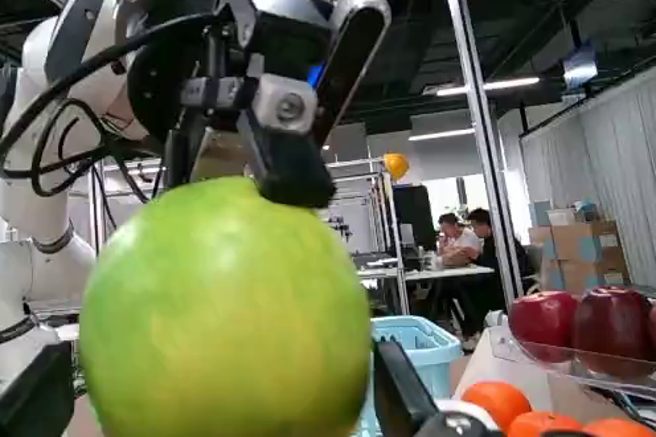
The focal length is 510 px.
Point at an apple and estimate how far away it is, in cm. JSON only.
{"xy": [542, 314], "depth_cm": 54.8}
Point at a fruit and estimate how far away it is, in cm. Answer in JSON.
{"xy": [225, 326], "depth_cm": 10.6}
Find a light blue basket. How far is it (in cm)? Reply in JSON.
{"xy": [417, 337], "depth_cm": 91.8}
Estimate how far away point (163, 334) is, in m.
0.106
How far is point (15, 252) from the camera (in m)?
0.807
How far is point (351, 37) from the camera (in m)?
0.239
